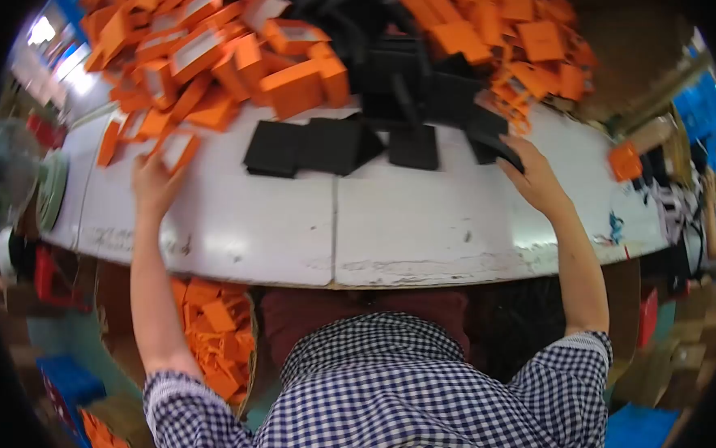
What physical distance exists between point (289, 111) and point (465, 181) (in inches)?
12.75

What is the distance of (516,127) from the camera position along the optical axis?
0.406 m

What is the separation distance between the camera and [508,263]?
370mm

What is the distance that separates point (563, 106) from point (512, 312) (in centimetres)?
56.0

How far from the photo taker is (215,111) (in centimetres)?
36.4

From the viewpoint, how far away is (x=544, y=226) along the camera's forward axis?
38.5 cm

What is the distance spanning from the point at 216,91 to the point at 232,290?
526 millimetres

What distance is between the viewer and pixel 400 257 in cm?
36.1

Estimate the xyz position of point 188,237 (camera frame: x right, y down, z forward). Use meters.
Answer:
(-0.285, 0.025, 0.347)

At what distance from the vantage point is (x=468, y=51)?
0.345m

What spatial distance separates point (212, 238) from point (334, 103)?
1.004ft

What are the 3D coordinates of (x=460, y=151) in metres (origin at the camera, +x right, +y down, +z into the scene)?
(0.177, -0.126, 0.394)

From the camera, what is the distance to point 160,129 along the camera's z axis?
13.60 inches

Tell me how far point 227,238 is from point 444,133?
1.316ft

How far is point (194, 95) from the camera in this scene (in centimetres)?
33.7

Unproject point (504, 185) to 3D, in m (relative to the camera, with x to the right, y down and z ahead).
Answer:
(0.266, -0.069, 0.395)

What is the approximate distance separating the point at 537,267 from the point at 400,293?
0.282m

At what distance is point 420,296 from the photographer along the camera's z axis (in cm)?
50.0
